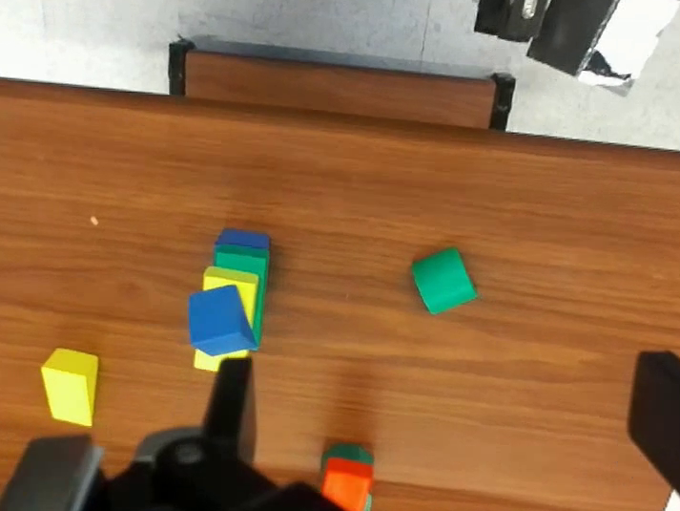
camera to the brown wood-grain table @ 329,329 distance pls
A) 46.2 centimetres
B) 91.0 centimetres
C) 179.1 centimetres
A
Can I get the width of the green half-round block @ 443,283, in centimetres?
3.1 centimetres
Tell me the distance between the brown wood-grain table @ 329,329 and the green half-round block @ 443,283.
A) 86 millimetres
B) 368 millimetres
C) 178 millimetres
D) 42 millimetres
A
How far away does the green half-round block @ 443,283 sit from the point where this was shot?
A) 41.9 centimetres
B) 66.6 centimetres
A
